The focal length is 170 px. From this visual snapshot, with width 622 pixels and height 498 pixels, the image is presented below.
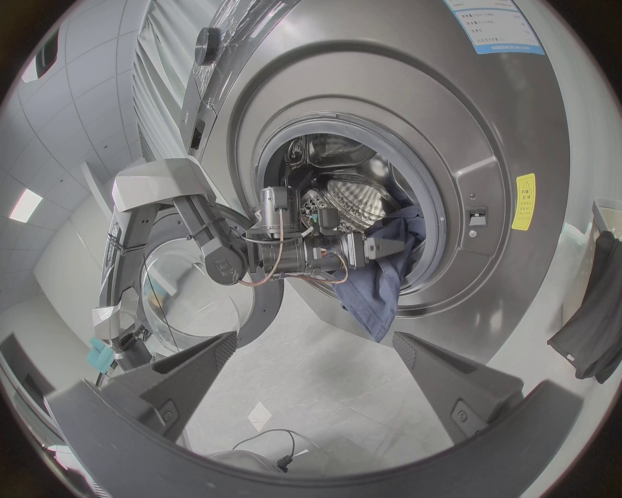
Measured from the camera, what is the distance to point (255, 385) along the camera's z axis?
57.4 centimetres

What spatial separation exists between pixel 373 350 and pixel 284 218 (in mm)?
538

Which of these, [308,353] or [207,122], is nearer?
[207,122]

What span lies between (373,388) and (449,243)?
0.488 metres

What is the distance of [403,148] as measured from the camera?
127 millimetres

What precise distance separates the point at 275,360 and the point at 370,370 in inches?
16.06

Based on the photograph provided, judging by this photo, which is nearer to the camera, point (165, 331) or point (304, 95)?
point (304, 95)

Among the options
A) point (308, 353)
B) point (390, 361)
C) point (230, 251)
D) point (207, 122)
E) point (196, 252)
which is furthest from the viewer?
point (308, 353)

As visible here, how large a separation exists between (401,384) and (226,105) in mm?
738

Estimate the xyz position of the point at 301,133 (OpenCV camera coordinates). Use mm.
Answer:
(-12, -135, 173)

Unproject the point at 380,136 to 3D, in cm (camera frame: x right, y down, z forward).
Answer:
(6.4, -10.5, 13.2)

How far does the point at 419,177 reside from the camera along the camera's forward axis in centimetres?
13.5

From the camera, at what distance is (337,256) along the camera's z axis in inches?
8.68

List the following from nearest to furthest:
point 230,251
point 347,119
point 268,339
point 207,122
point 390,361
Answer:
point 347,119, point 230,251, point 207,122, point 390,361, point 268,339

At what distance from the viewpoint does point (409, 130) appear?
0.383 feet

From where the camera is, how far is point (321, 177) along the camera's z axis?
0.581m

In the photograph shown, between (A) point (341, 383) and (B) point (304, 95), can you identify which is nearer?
(B) point (304, 95)

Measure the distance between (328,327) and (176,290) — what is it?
56.6 cm

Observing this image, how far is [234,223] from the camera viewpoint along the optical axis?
1.153 ft

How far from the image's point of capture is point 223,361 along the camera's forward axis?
8.1 cm

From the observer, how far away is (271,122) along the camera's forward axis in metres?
0.189

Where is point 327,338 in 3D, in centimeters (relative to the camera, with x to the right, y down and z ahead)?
(6.3, 36.0, 62.4)

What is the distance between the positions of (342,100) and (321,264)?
0.612ft
